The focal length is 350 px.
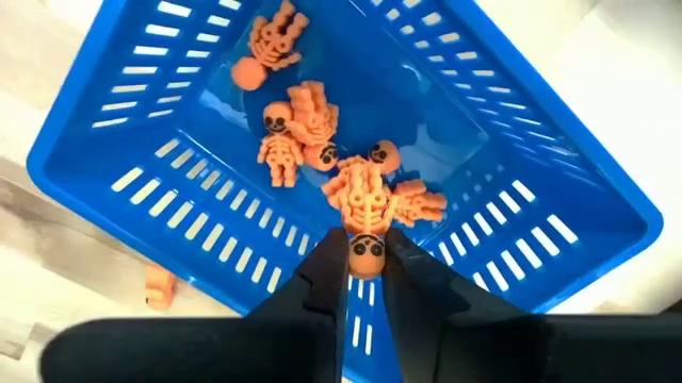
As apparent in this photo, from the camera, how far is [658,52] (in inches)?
5.22

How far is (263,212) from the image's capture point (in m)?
0.157

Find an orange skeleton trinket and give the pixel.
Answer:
(366, 207)

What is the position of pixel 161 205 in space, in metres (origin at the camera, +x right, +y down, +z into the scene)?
(-0.064, 0.006, 0.126)

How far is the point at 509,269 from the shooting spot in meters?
0.132

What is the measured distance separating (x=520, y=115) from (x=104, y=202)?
134 millimetres

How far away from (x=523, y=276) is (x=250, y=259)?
10.3cm

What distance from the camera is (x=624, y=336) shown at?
0.036m

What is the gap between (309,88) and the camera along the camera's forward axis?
130 millimetres

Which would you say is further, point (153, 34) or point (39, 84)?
point (39, 84)

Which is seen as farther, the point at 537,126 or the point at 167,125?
the point at 167,125

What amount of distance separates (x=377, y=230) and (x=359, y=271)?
21 millimetres

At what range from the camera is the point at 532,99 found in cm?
9.1

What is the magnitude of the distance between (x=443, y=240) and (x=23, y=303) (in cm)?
24.0

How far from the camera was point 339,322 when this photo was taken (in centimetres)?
6.2

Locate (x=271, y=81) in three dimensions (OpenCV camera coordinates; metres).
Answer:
(-0.028, -0.044, 0.141)

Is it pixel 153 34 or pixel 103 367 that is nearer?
pixel 103 367

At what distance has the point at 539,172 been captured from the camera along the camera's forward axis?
13.6cm
